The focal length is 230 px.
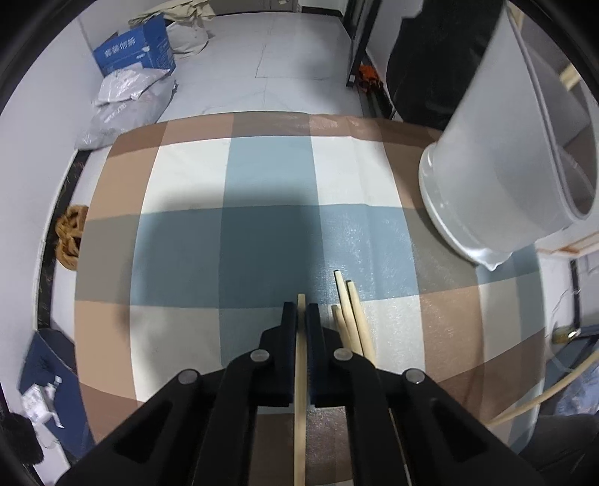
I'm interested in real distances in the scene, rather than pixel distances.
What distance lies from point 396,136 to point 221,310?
195 mm

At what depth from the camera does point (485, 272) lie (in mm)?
156

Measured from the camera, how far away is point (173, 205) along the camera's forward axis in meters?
0.137

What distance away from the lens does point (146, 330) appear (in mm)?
112

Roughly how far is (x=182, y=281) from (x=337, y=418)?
0.126m

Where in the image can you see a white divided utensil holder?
(502, 161)

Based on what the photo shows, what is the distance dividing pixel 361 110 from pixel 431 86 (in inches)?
19.90

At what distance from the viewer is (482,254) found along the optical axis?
148 mm

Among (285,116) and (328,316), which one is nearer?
(328,316)

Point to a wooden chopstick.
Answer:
[300,393]

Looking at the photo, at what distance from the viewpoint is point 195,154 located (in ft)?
0.489

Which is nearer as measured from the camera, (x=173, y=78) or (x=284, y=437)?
(x=284, y=437)

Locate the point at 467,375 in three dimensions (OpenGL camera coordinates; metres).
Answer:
(0.139, -0.098, -0.132)

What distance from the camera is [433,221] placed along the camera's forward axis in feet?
0.499

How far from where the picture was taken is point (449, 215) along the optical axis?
0.458ft

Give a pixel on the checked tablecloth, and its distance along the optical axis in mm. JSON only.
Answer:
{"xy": [262, 239], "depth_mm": 138}

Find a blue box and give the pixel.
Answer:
(135, 47)

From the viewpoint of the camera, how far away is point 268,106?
0.650m

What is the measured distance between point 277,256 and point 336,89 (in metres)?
0.881

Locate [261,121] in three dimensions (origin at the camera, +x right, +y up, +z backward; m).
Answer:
(-0.029, 0.109, -0.163)

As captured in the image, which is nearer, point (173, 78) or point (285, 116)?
point (285, 116)
